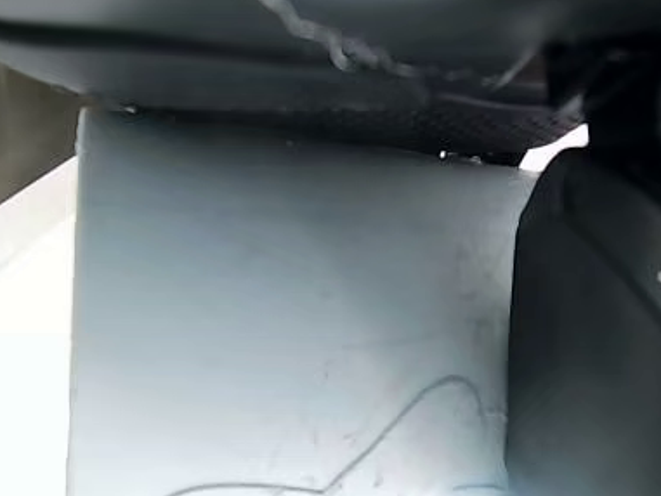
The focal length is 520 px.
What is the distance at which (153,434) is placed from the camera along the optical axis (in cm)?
7.0

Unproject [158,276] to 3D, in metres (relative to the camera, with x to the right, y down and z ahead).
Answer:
(-0.024, 0.004, 0.072)

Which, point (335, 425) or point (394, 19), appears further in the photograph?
point (335, 425)

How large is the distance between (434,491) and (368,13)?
66mm

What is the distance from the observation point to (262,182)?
0.253 feet

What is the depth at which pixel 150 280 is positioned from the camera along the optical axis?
0.072m

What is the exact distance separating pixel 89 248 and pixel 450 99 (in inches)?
2.02

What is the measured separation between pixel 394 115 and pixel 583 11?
0.027 m

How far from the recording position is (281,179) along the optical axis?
78 millimetres

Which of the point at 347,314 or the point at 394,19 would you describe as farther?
the point at 347,314

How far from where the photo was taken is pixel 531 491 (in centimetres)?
7.1

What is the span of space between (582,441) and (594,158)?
0.034 meters

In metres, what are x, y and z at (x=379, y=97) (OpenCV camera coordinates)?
(0.006, -0.018, 0.063)

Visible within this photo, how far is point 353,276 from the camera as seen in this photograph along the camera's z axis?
0.077m

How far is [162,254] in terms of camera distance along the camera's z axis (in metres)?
0.073

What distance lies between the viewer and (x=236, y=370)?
73 mm

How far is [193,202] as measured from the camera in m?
0.074

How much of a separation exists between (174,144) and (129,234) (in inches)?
0.55

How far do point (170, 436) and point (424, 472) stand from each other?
37 mm

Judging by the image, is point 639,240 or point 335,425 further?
point 335,425

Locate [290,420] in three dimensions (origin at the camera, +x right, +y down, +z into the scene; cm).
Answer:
(-0.6, 2.5, 7.3)
